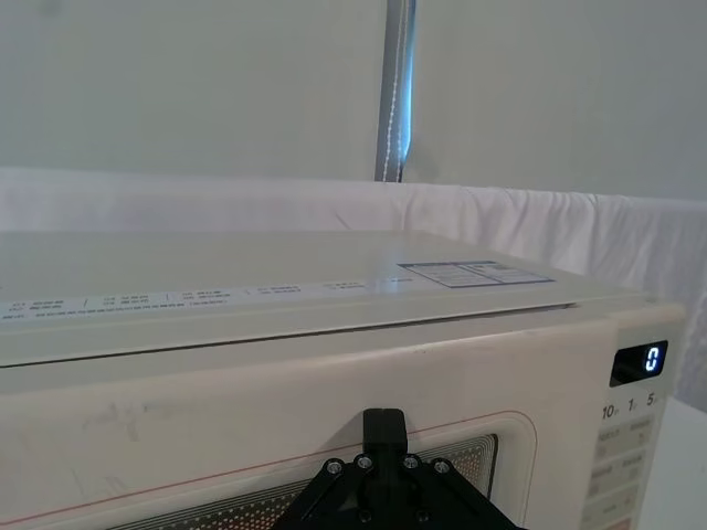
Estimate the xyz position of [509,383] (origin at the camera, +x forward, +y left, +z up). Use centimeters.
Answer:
(20.4, -7.2, -5.5)

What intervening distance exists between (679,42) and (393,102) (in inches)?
28.45

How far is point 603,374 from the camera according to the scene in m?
0.240

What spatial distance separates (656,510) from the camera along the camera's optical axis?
44.0cm

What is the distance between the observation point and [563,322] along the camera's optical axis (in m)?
0.223

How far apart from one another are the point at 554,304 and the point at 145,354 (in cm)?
21.1

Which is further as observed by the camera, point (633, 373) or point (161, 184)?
point (161, 184)

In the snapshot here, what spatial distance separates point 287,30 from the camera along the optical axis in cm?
70.8

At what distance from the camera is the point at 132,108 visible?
647 mm

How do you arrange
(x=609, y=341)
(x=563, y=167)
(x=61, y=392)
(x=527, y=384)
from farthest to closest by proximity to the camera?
(x=563, y=167), (x=609, y=341), (x=527, y=384), (x=61, y=392)

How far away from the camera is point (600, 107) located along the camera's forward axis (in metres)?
0.957

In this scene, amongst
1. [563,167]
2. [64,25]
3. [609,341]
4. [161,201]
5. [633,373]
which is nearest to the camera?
[609,341]

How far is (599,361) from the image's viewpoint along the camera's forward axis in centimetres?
23.5

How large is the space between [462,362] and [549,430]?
7.8cm

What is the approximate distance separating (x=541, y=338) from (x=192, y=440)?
0.524ft

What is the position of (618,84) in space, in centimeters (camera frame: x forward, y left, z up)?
(95.9, -57.8, 40.2)

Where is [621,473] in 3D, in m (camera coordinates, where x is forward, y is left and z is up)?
(0.278, -0.170, -0.133)

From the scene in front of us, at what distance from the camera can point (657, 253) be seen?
31.84 inches

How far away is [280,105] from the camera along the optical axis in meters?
0.728

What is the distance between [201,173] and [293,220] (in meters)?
0.277

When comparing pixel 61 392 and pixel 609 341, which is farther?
pixel 609 341

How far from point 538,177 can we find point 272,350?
36.48 inches
